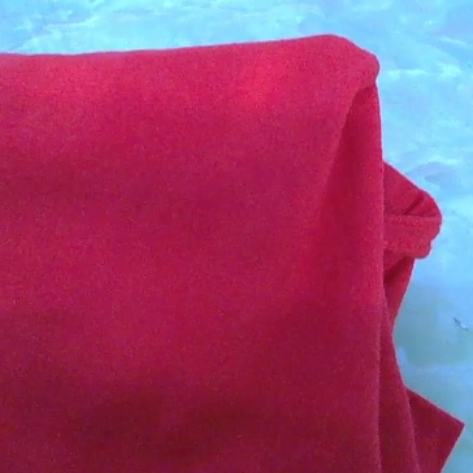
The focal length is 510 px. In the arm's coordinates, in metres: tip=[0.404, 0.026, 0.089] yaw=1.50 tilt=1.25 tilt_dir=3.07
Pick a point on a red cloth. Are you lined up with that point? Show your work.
Red cloth: pixel (205, 386)
Where the gripper would land, going straight down: (244, 428)
Offset right in the picture: about -0.010 m
Offset up in the picture: about 0.009 m
Picture right, in the arm's axes = (cos(yaw), sin(yaw)) = (cos(1.50), sin(1.50)) = (0.071, 0.997)
Picture up, in the arm's axes = (-sin(yaw), cos(yaw)) = (-0.997, 0.071)
Move = offset right * picture right + offset up * picture up = -0.010 * (0.071, 0.997) + 0.009 * (-0.997, 0.071) = (-0.010, -0.009) m
Target = tip + move = (0.404, 0.026) + (-0.010, -0.009) = (0.394, 0.017) m
Distance to move = sqrt((-0.010)^2 + (-0.009)^2) = 0.013 m
Lined up (within 0.02 m)? 0.013 < 0.02, so yes
